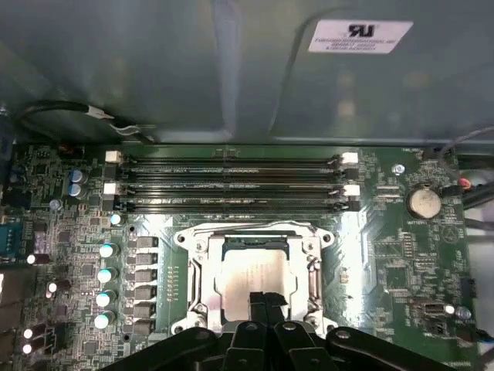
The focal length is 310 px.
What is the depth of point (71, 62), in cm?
12.2
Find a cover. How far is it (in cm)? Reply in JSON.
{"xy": [202, 270], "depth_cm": 18.9}
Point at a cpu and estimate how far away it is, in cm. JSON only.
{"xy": [247, 273], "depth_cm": 18.7}
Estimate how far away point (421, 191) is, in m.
0.201
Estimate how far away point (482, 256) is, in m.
0.216
